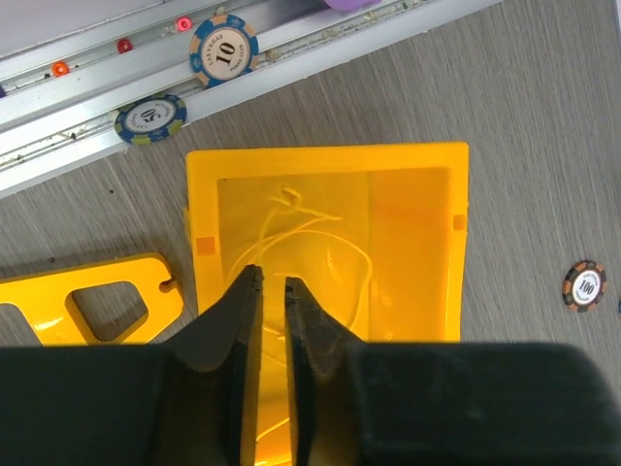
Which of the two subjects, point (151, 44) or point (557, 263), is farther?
point (557, 263)

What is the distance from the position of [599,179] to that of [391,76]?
18.5 centimetres

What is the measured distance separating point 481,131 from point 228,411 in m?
0.261

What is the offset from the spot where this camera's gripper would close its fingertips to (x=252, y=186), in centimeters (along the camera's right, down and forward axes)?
(-1.8, -4.4, 8.0)

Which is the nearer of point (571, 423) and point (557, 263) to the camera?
point (571, 423)

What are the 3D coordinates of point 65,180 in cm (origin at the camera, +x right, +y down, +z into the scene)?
(-12.3, -2.7, 20.2)

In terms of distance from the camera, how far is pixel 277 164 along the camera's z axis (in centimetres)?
15.8

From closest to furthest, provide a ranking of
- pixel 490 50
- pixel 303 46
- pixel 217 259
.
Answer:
1. pixel 217 259
2. pixel 303 46
3. pixel 490 50

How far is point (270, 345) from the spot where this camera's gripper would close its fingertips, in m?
0.112

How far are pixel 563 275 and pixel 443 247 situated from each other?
0.186m

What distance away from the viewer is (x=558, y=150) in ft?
0.998

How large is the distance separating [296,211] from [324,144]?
43mm

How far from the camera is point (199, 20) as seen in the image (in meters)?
0.246

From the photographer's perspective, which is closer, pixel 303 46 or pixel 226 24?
pixel 226 24

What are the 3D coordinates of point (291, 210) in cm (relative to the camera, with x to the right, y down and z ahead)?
(-1.1, -1.3, 24.1)

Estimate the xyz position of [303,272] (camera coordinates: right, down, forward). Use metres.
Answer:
(-0.005, 0.023, 0.251)

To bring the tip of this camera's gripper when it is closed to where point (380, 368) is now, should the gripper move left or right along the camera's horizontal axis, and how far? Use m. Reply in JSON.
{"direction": "right", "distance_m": 0.020}

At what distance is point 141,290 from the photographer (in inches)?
8.20

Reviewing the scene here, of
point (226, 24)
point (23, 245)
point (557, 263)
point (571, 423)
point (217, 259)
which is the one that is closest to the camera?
point (571, 423)

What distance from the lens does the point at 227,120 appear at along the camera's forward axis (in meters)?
0.225

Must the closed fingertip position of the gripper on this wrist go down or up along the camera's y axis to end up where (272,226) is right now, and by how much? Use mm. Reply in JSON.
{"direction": "up", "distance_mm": 22}

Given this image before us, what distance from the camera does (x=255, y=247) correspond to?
0.237 m

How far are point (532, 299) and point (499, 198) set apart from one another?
0.274 ft

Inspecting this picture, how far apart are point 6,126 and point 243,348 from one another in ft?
0.707

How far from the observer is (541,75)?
0.290m

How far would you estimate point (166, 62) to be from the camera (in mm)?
237

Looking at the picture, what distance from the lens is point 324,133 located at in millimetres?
245
